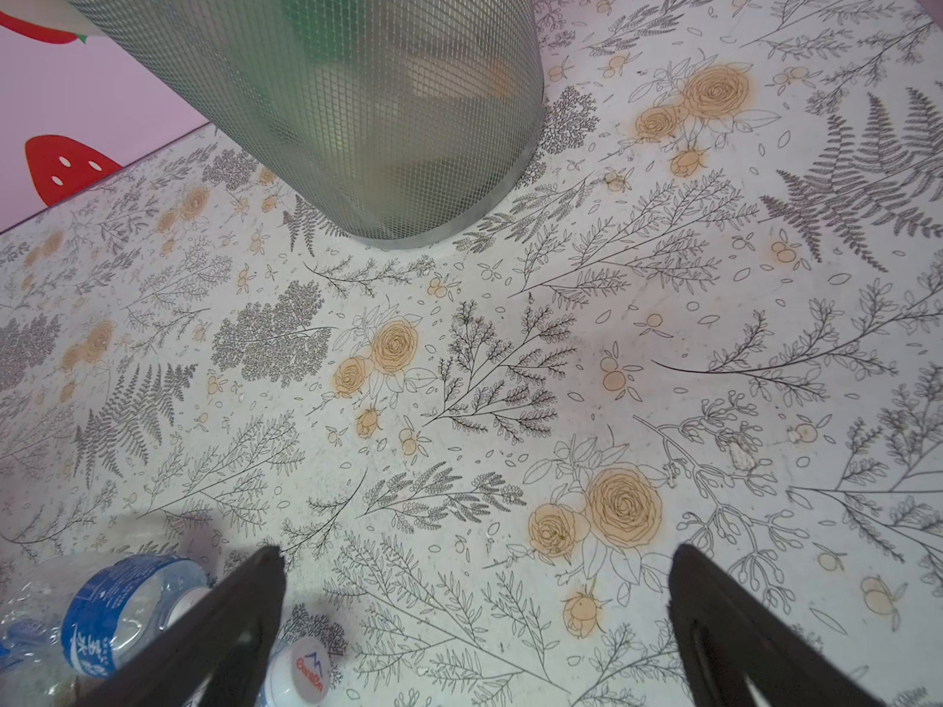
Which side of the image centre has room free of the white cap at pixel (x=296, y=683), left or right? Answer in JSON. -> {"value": "right"}
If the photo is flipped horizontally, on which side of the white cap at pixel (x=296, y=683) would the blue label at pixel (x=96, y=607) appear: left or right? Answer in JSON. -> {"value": "right"}
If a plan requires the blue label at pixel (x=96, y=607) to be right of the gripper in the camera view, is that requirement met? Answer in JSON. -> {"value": "no"}
